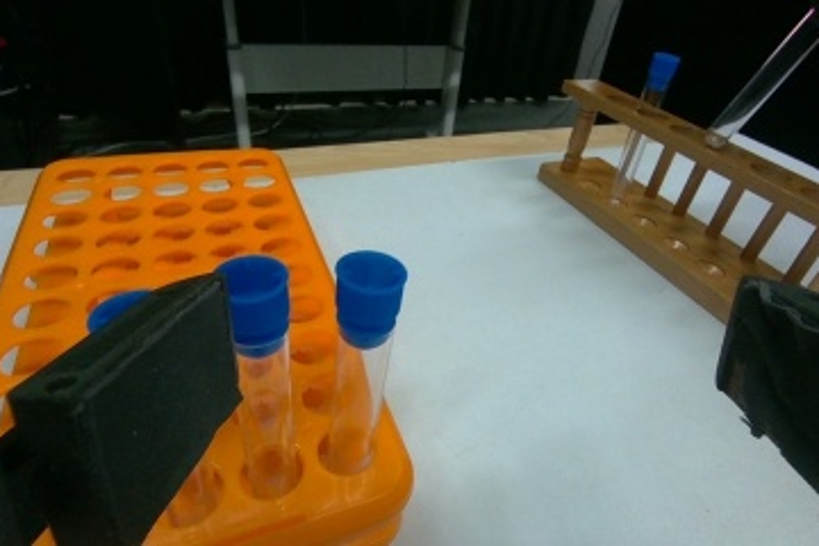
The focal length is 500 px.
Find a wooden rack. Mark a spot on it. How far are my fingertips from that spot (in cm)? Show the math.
Where the fingertips would meet: pixel (471, 306), depth: about 11.4 cm
Wooden rack: pixel (683, 244), depth: about 34.6 cm
Ahead = object depth - fingertip depth = 34.6 - 11.4 = 23.2 cm
Right of the fingertips: about 16.9 cm
Down from the fingertips: about -2.8 cm
Total distance = sqrt(ahead^2 + right^2 + down^2) = sqrt(23.2^2 + 16.9^2 + (-2.8)^2) = 28.8 cm
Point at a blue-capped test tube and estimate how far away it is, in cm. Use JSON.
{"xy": [371, 274], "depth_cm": 11.5}
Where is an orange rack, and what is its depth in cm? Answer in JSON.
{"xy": [137, 221], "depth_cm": 23.4}
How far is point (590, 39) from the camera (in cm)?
256.5
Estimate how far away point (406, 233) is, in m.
0.341
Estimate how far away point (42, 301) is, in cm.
18.6
